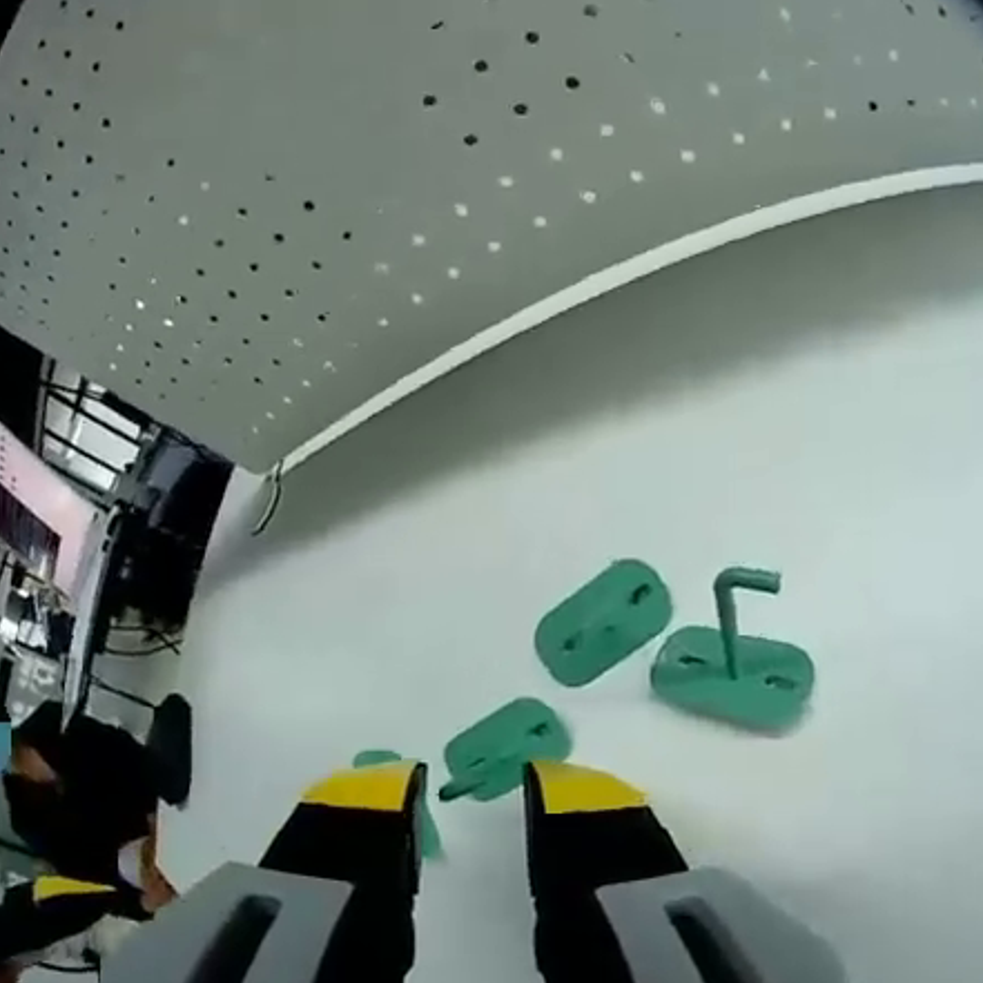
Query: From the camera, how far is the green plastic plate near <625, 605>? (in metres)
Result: ~0.135 m.
